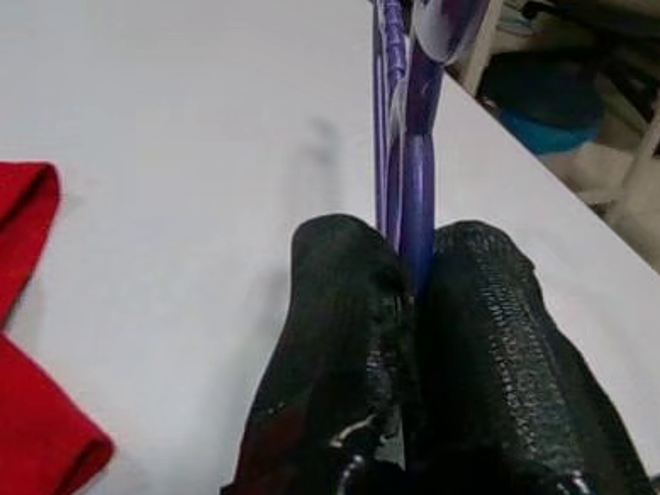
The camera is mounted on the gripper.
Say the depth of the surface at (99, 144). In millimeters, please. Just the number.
343
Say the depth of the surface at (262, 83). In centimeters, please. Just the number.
42
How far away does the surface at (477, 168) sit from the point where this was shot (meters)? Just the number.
0.38
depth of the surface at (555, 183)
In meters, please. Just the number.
0.38
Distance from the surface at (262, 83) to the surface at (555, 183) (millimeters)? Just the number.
184
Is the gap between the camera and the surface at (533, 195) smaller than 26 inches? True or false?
true
